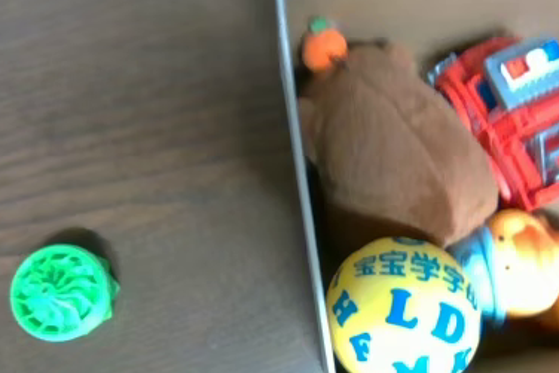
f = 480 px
**Question:** Reply with right or left: which side of the yellow ball is the round green ribbed toy on in the image?
**Answer:** Left

**Question:** Does the round green ribbed toy have a width below 2.8cm?
**Answer:** No

